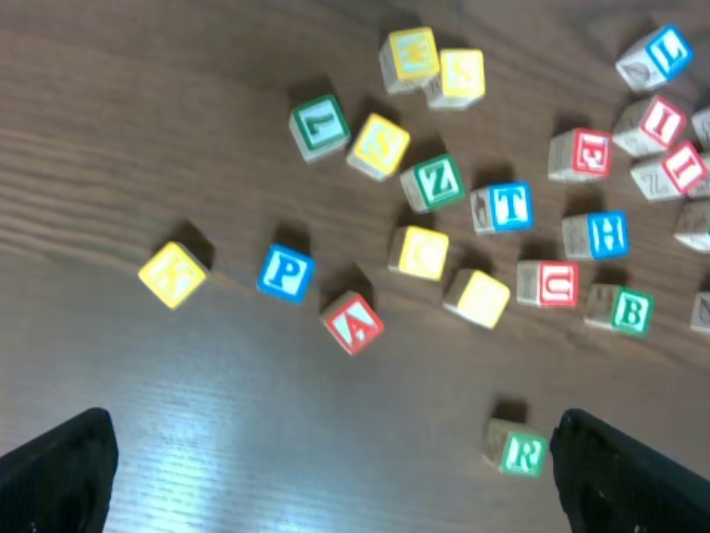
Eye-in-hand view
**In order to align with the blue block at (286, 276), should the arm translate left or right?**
I'm going with left.

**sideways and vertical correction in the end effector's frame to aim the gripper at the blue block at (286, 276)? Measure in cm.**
Aligning the claw with the blue block at (286, 276) in the tool frame takes 2.8 cm to the left and 6.9 cm down.

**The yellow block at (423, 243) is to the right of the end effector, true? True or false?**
true

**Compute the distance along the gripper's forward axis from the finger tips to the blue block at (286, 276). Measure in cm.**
20.5 cm along the approach axis.

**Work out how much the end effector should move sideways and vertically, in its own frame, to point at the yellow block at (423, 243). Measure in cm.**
Move the gripper 6.3 cm to the right and 5.6 cm down.

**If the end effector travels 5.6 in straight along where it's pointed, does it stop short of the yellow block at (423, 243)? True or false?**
true

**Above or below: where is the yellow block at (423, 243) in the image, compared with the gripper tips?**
In the image, the yellow block at (423, 243) is above the gripper tips.

